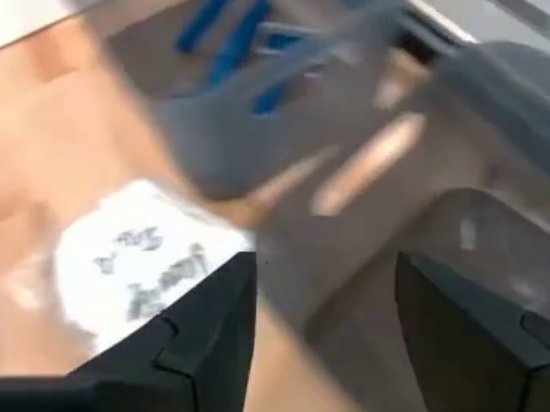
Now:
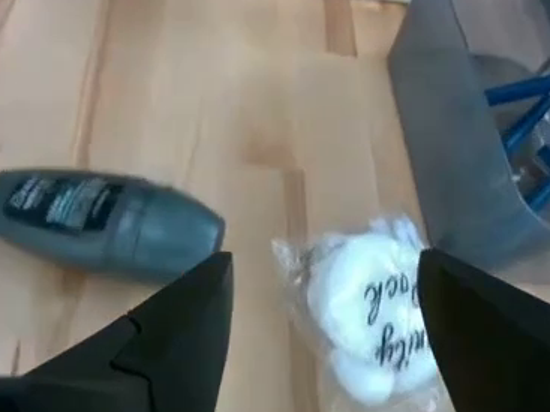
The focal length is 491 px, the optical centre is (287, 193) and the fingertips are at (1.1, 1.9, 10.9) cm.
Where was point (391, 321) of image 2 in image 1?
[133, 280]
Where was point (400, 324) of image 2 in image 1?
[144, 276]
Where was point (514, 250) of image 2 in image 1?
[193, 139]
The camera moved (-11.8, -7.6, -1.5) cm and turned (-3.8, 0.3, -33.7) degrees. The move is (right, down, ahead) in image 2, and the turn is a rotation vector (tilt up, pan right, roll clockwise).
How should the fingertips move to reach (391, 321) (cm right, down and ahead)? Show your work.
Match in image 1: (133, 280)
Lens distortion: small
Without the rotation = (133, 280) rotated by (3.8, -0.3, 33.7) degrees = (118, 148)
Disparity in x = 118 - 391 = -273 px
Pixels from centre = 118 - 287 = -169 px
Depth = (focal length * move right - pixels from centre * move ahead) / disparity = (491 * (-11.8) - (-169) * (-1.5)) / (-273) = (-5793.8 - 253.5) / (-273) = -6047.3 / (-273) = 22.2 cm
Right of the camera = (x - centre x) * depth / focal length = (391 - 287) * 22.2 / 491 = 4.7 cm
Down from the camera = (y - centre y) * depth / focal length = (321 - 193) * 22.2 / 491 = 5.8 cm
Offset = (right, down, depth) - fingertips = (4.7, 5.8, 22.2) - (1.1, 1.9, 10.9) = (3.6, 3.9, 11.3) cm
Is that point where the fingertips would close? no
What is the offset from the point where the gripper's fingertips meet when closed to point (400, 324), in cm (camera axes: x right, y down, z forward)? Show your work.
Match in image 1: (144, 276)
Lens distortion: small
Without the rotation = (144, 276) rotated by (3.8, -0.3, 33.7) degrees = (129, 151)
Disparity in x = 129 - 400 = -271 px
Pixels from centre = 129 - 287 = -158 px
Depth = (focal length * move right - pixels from centre * move ahead) / disparity = (491 * (-11.8) - (-158) * (-1.5)) / (-271) = (-5793.8 - 237) / (-271) = -6030.8 / (-271) = 22.3 cm
Right of the camera = (x - centre x) * depth / focal length = (400 - 287) * 22.3 / 491 = 5.1 cm
Down from the camera = (y - centre y) * depth / focal length = (324 - 193) * 22.3 / 491 = 5.9 cm
Offset = (right, down, depth) - fingertips = (5.1, 5.9, 22.3) - (1.1, 1.9, 10.9) = (4.0, 4.0, 11.4) cm
Is that point where the fingertips would close? no
